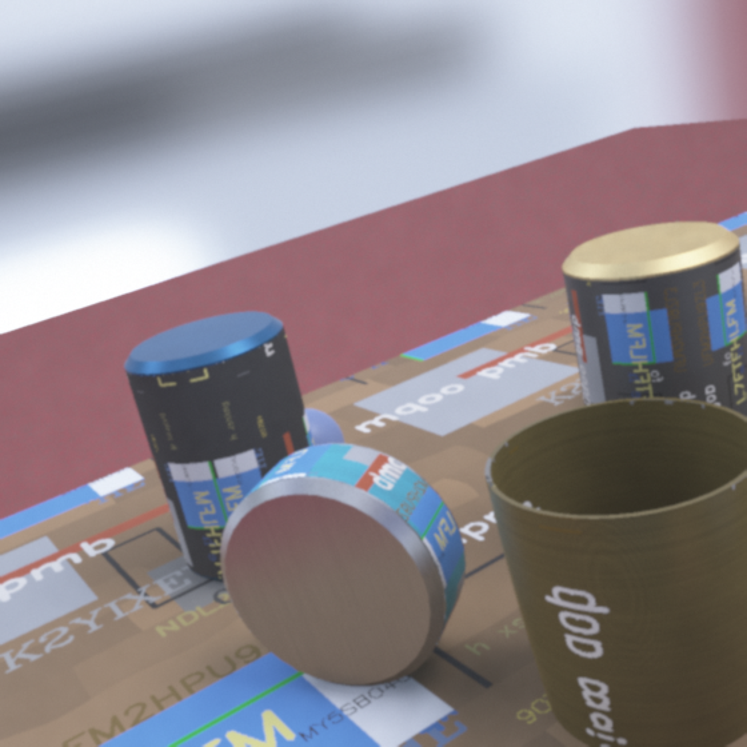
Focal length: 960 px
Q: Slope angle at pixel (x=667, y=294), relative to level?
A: 90 degrees.
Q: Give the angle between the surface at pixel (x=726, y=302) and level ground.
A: 90 degrees.
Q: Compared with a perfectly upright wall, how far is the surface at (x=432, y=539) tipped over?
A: 20 degrees.
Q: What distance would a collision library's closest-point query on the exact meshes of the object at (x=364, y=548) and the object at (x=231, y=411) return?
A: 1.9 inches.
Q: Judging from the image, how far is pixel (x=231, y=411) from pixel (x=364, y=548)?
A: 4.6 inches.
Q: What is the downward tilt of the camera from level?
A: 18 degrees.
